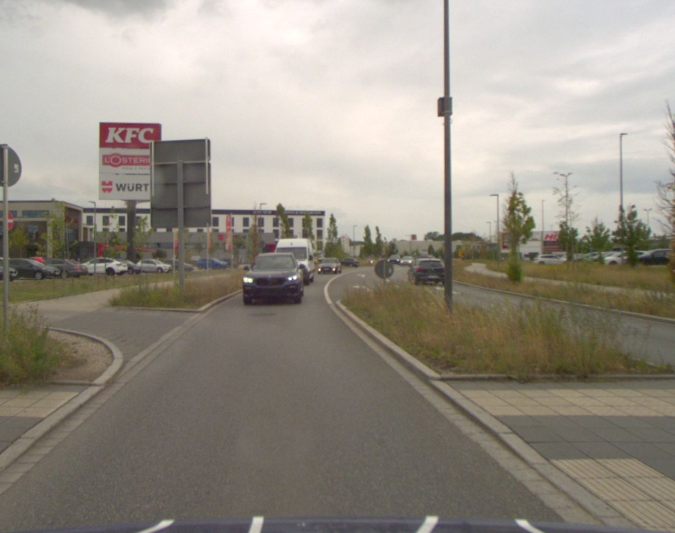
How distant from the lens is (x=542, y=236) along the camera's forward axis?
72.6 meters

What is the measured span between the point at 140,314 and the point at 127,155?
58.8 m

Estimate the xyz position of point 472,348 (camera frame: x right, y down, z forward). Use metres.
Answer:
(1.63, 1.05, 6.89)

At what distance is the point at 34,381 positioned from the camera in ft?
17.2

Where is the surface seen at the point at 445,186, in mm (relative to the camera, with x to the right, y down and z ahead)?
(1860, -1457, 9862)

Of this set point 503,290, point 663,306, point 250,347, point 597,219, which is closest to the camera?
point 250,347

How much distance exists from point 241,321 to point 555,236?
66547 mm

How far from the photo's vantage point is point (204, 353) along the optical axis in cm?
865

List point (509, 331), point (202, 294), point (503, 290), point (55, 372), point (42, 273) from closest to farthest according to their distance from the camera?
point (55, 372) < point (509, 331) < point (202, 294) < point (503, 290) < point (42, 273)

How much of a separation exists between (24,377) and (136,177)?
2617 inches

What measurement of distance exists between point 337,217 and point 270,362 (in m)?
60.7

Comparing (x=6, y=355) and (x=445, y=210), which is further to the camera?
(x=445, y=210)

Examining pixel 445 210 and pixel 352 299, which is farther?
pixel 352 299

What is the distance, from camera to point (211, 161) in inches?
777

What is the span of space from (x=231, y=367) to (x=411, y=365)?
102 inches

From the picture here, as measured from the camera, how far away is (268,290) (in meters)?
15.9

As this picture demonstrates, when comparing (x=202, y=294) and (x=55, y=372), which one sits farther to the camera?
(x=202, y=294)

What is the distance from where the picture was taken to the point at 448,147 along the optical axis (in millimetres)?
9865

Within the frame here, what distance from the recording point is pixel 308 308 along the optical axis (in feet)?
50.6

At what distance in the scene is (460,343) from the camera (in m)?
8.37

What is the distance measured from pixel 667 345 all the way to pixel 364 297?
22.0 ft

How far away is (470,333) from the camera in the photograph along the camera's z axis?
28.2 ft

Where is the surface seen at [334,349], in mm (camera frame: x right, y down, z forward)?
(-143, 1434, 8912)
